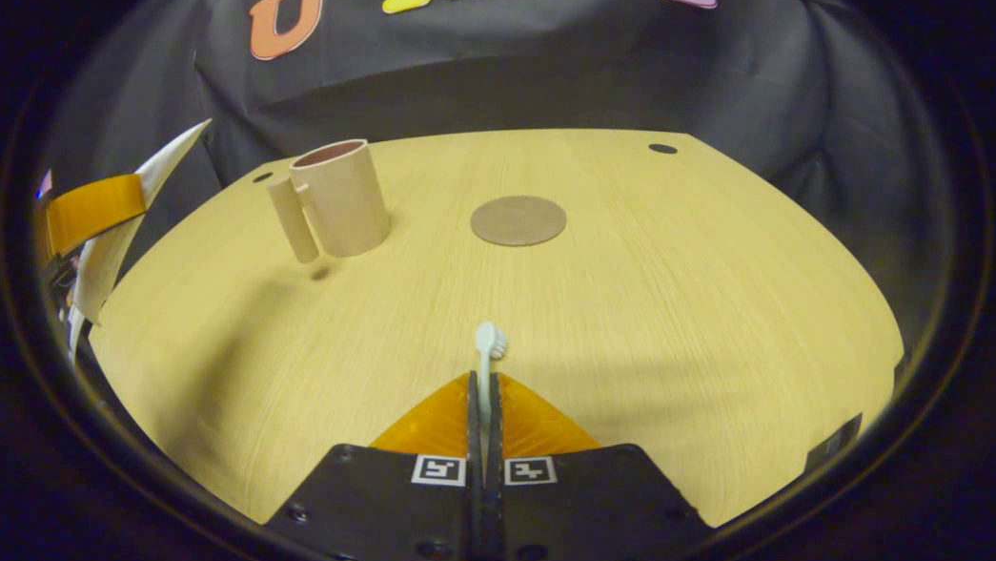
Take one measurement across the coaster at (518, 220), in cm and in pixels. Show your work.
Physical span: about 9.5 cm
Edges: (471, 220), (567, 220)
Span in pixels = 567 - 471 = 96 px
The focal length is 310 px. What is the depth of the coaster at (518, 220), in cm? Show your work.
Depth = focal length * physical span / span in pixels = 310 * 9.5 / 96 = 30.7 cm
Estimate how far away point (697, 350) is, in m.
0.147
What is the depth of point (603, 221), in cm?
28.3
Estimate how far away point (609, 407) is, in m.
0.130
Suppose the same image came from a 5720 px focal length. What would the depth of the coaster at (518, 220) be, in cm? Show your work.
Depth = focal length * physical span / span in pixels = 5720 * 9.5 / 96 = 566.0 cm
